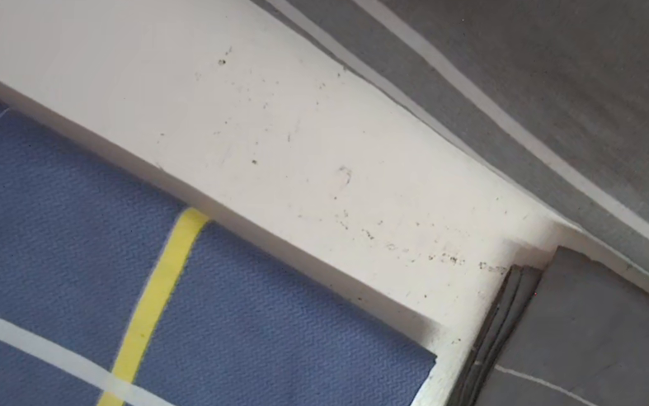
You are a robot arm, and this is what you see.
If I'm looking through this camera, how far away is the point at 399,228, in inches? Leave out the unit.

9.4

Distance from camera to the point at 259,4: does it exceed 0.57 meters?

no

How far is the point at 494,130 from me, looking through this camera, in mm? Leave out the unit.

211

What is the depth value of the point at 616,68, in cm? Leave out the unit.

19.9

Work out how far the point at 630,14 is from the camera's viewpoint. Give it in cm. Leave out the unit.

19.6

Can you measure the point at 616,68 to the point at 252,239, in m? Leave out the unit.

0.161

